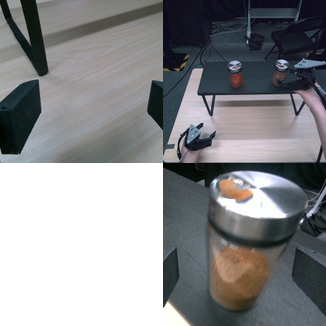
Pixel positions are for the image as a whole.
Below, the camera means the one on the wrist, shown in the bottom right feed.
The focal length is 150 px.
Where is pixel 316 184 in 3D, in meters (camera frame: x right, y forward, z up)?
(0.935, 2.115, 0.798)

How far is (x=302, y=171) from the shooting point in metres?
2.033

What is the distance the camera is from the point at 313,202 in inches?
91.49

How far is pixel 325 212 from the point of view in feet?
8.751

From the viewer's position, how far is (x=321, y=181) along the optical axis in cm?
209.2

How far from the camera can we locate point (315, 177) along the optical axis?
2.068m

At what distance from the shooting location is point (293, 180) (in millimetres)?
2142

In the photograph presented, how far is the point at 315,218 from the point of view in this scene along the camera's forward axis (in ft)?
7.435

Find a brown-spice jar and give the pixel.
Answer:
[248, 247]

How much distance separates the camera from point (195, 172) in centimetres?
143.3
